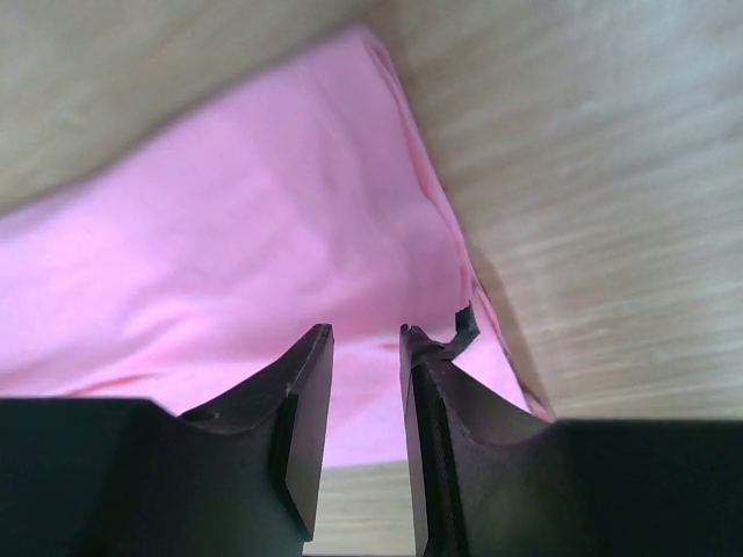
Counting only the direction the gripper points, the pink fabric at (x=287, y=209) is ahead of the jaw tips by 0.045m.
I need to move sideways to line up with the pink fabric at (x=287, y=209), and the move is 0.029m left.
